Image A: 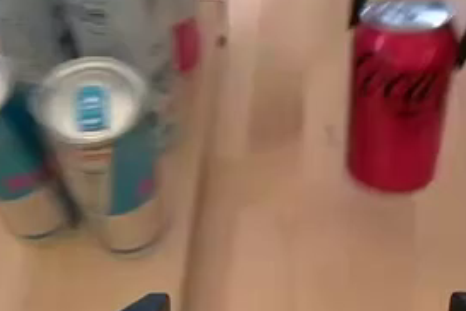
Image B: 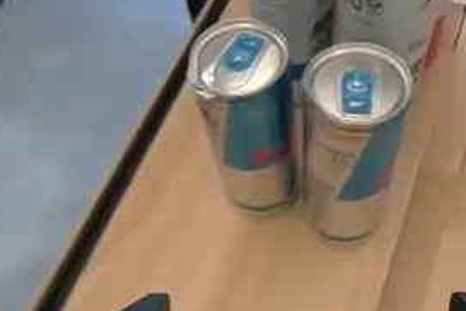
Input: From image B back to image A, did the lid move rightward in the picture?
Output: no
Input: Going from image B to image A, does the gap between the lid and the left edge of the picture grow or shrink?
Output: shrink
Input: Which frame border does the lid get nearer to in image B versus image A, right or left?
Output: right
